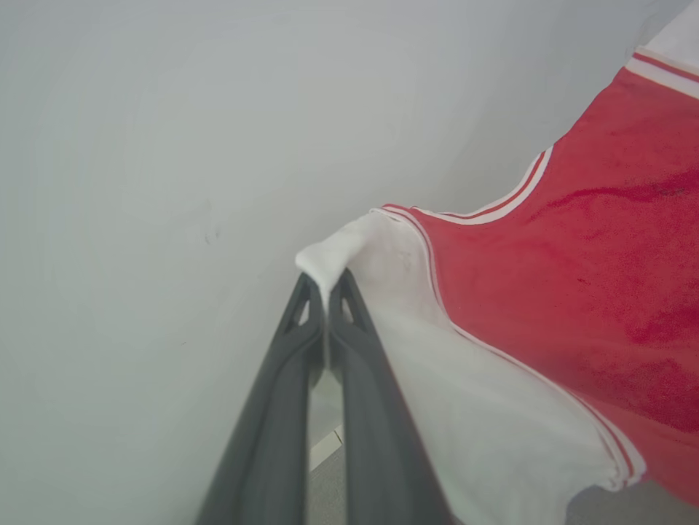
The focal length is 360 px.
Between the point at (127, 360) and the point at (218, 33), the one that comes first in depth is the point at (218, 33).
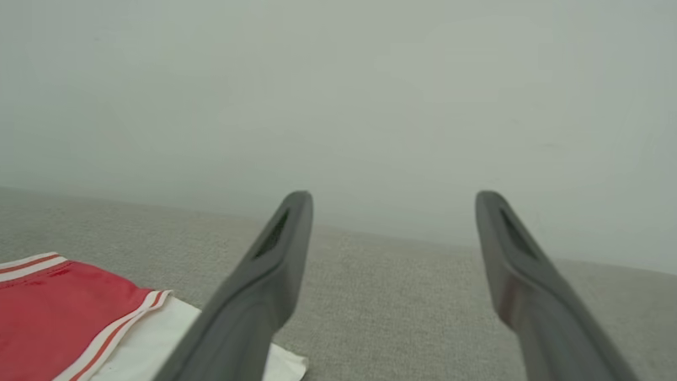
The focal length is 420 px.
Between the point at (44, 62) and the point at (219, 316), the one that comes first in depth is the point at (219, 316).
